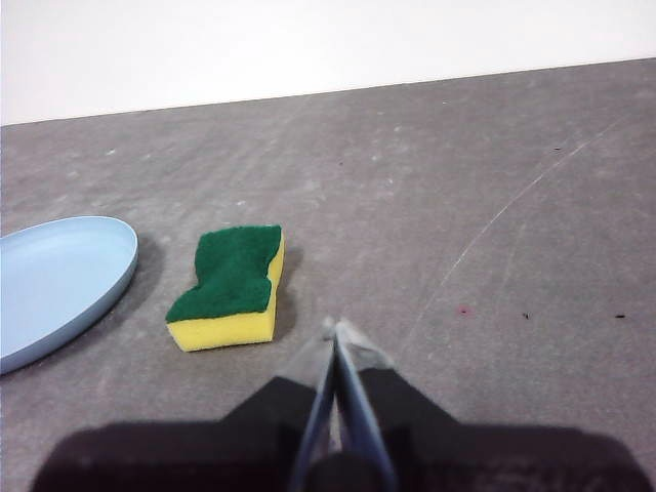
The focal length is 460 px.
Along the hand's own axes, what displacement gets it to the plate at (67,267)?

Left 24.3 cm, down 9.9 cm, forward 27.1 cm.

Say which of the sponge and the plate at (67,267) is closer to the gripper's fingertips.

The sponge.

